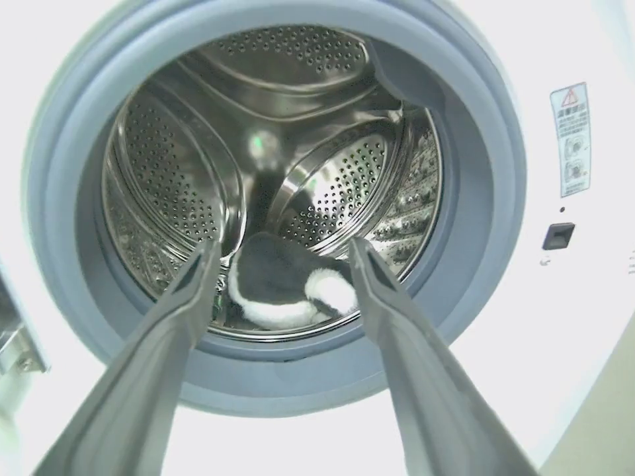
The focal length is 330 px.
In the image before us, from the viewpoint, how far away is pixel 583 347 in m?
0.303

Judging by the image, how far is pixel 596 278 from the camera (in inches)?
10.59

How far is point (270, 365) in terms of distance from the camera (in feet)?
1.088

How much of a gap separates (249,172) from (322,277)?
0.237 meters

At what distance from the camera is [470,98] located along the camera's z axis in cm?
19.6

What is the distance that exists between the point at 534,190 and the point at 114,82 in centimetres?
27.8

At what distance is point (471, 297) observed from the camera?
0.896ft

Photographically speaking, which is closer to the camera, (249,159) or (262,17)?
(262,17)

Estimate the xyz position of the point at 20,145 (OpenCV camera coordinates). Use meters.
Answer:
(-0.165, -0.052, 0.160)

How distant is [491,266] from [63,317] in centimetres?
31.8

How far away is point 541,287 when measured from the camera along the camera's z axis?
11.23 inches

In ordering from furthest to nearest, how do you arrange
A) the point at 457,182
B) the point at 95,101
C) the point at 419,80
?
1. the point at 457,182
2. the point at 419,80
3. the point at 95,101

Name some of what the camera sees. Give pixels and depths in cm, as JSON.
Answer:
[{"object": "plush laundry", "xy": [282, 285], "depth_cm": 43.8}]

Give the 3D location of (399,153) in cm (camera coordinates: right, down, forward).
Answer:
(14.7, -15.7, 60.3)

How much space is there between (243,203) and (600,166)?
0.456 m

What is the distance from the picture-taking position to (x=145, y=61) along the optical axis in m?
0.153

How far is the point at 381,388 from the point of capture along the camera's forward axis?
1.016ft

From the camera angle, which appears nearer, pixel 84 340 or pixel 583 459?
pixel 84 340
